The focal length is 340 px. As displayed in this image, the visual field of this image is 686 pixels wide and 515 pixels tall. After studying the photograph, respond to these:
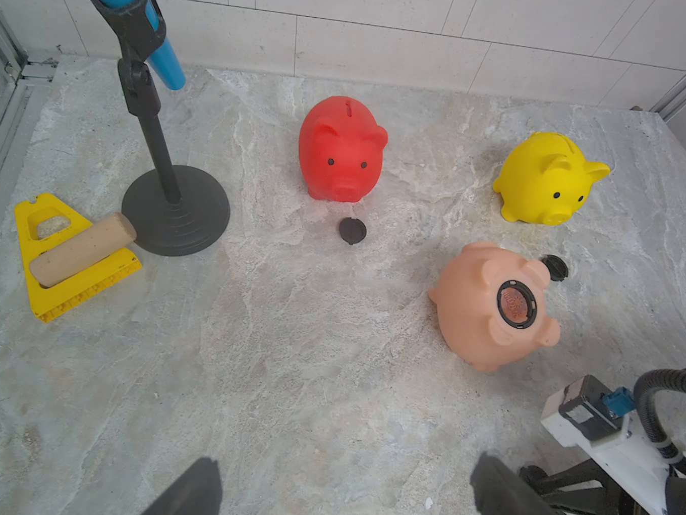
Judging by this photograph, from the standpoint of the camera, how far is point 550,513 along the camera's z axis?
6.5 cm

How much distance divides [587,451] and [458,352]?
0.418 feet

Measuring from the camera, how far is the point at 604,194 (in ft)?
1.78

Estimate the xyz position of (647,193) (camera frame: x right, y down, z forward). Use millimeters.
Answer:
(514, -101, 565)

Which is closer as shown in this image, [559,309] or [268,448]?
[268,448]

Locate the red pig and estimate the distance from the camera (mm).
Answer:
[340, 150], 370 mm

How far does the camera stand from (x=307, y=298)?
0.37 meters

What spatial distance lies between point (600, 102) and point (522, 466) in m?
0.72

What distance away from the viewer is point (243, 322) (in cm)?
34.4

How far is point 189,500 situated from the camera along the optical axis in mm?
75

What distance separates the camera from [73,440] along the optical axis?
0.27 m

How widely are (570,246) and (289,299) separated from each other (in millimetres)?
402

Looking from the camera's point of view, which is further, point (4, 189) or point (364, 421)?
point (4, 189)

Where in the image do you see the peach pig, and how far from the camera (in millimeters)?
(483, 313), 312 millimeters

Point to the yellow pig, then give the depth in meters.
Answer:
(546, 179), 0.422 meters

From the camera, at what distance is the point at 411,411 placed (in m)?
0.33

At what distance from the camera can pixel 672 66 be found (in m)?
0.67

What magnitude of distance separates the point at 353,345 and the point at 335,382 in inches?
1.60

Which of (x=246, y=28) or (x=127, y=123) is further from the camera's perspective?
(x=246, y=28)

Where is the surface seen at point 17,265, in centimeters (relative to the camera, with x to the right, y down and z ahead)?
(-31.6, 0.8, 33.5)

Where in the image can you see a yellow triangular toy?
[34,238]

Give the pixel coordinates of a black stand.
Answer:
(173,208)
